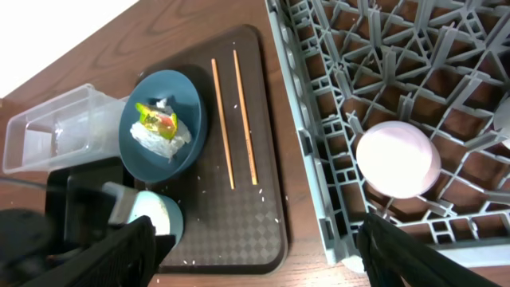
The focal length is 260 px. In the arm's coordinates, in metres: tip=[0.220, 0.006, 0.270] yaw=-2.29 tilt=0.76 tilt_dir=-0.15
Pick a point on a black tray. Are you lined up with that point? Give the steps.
Black tray: at (233, 243)
Going straight down, the gripper lands at: (349, 205)
Error right in the picture ~ -0.176 m
Error up in the picture ~ -0.064 m
Picture right, in the arm's axes = (cos(yaw), sin(yaw)) = (cos(-2.29), sin(-2.29)) = (-0.659, -0.752)
Picture up, in the arm's axes = (-sin(yaw), cos(yaw)) = (0.752, -0.659)
Move = error right * picture right + error up * picture up = -0.176 * (-0.659, -0.752) + (-0.064) * (0.752, -0.659) = (0.068, 0.175) m
Goal = tip + move = (0.220, 0.006) + (0.068, 0.175) = (0.288, 0.181) m
Distance to move = sqrt(0.068**2 + 0.175**2) = 0.188 m
Lined up (within 0.02 m)? 0.188 >= 0.02, so no
